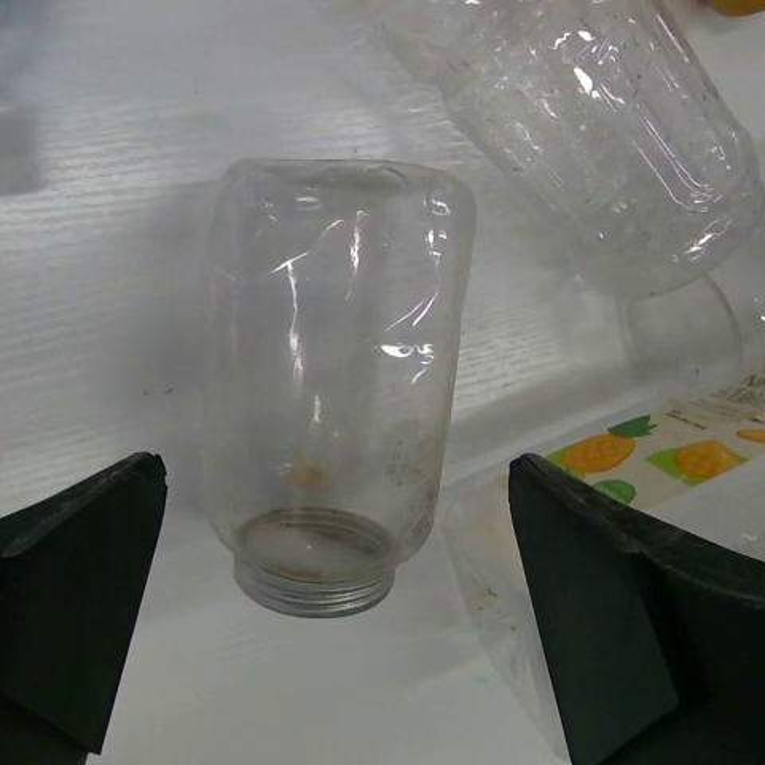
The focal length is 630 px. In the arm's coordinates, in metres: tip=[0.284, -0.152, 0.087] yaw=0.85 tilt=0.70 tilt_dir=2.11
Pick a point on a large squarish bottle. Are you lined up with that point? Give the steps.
Large squarish bottle: pixel (585, 96)
Going straight down, the gripper lands at: (291, 389)
Gap right in the picture ≈ 0.080 m
Gap up in the picture ≈ 0.092 m
Picture right, in the arm's axes = (cos(yaw), sin(yaw)) = (cos(0.85), sin(0.85)) = (0.660, 0.751)
Picture up, in the arm's axes = (-sin(yaw), cos(yaw)) = (-0.751, 0.660)
Move = gap right × picture right + gap up × picture up = 0.080 × (0.660, 0.751) + 0.092 × (-0.751, 0.660) = (-0.016, 0.121) m
Target = tip + move = (0.284, -0.152) + (-0.016, 0.121) = (0.268, -0.031) m
Distance to move = √((-0.016)² + 0.121²) = 0.122 m
Lined up (within 0.02 m)? 0.122 ≥ 0.02, so no
